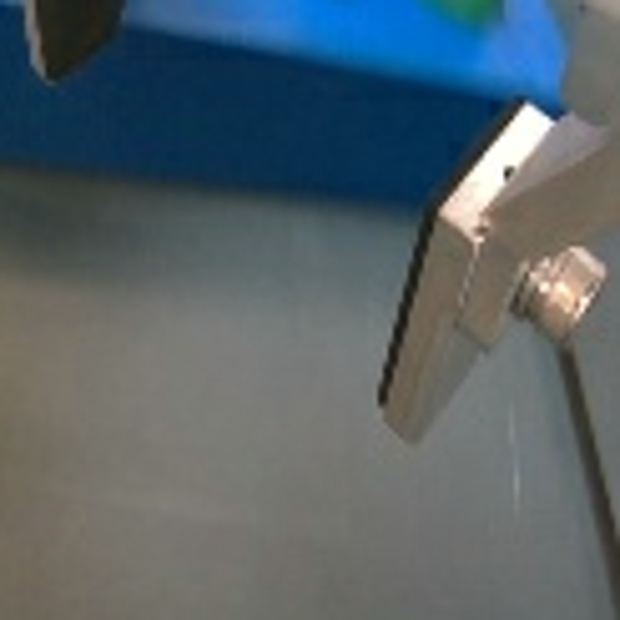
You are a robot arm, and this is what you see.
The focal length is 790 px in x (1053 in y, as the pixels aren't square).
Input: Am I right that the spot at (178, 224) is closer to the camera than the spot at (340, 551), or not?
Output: No
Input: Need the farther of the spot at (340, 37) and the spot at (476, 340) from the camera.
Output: spot at (340, 37)
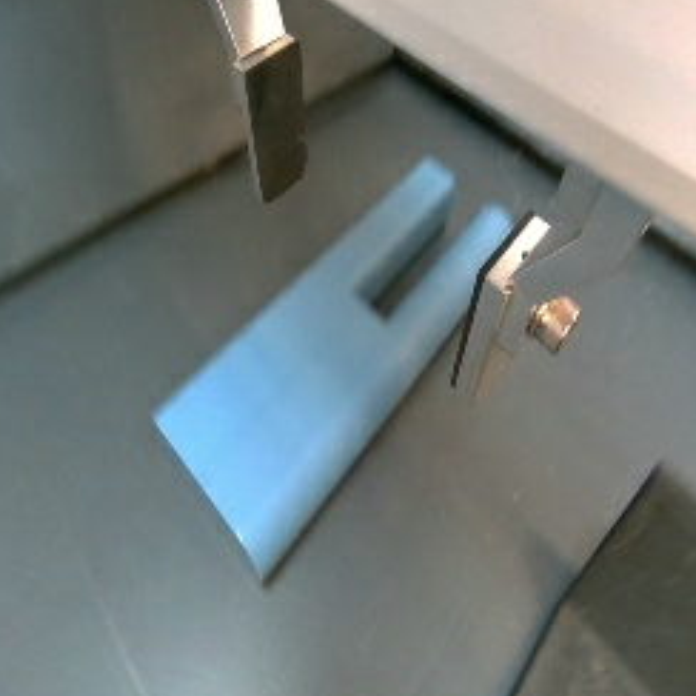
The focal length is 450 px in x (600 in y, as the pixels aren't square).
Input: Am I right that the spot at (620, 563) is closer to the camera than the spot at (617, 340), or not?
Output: Yes
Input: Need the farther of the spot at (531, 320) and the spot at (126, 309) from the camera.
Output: spot at (126, 309)
